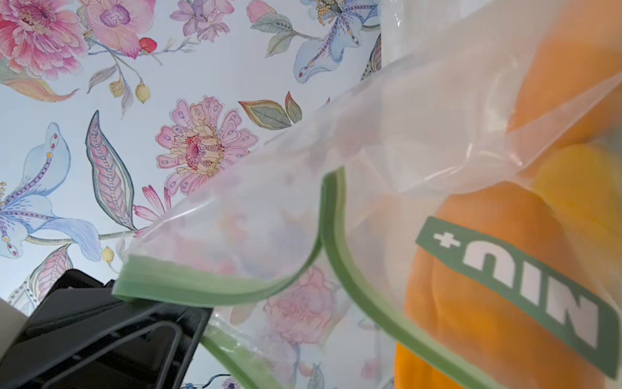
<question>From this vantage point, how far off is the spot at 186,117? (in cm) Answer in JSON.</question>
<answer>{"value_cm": 60.3}</answer>
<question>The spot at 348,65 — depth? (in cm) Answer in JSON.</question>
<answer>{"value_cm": 64.7}</answer>
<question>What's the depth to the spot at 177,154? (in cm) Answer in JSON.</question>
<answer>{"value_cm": 61.0}</answer>
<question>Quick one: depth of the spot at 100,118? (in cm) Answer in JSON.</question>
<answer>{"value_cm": 57.7}</answer>
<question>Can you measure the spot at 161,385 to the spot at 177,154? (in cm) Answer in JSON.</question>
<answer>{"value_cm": 49.1}</answer>
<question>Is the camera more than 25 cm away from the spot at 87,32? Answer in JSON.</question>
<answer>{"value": true}</answer>
